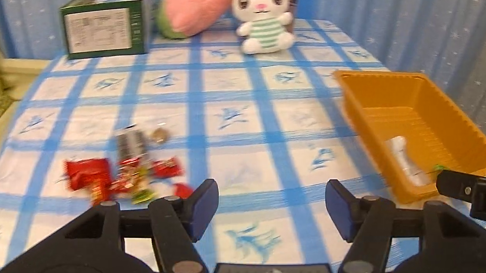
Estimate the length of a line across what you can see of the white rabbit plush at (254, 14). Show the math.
Actual span ≈ 11.6 cm
Opposite edges: (236, 17), (287, 9)
Apparent span = √((287 − 236)² + (17 − 9)²) = 52 px
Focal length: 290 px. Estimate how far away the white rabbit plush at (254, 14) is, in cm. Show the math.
Depth = focal length × actual span / apparent span = 290 × 11.6 / 52 = 64.7 cm
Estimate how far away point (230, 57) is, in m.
0.632
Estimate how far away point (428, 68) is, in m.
1.045
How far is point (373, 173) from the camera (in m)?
0.400
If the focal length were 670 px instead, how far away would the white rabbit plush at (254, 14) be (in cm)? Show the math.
Depth = focal length × actual span / apparent span = 670 × 11.6 / 52 = 149.5 cm
